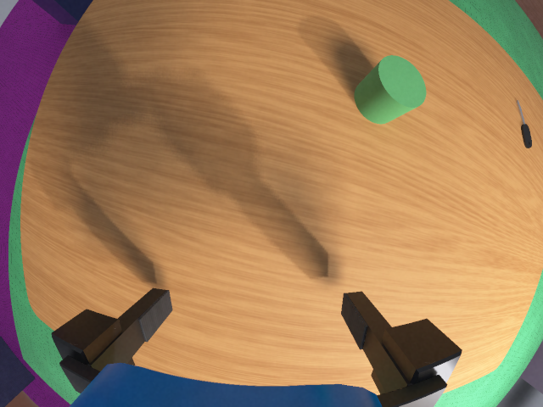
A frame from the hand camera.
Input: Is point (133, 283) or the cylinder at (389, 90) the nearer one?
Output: the cylinder at (389, 90)
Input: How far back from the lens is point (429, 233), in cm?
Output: 11.8 centimeters
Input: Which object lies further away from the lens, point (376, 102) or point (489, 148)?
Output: point (489, 148)
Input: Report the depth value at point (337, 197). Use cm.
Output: 11.4 centimeters
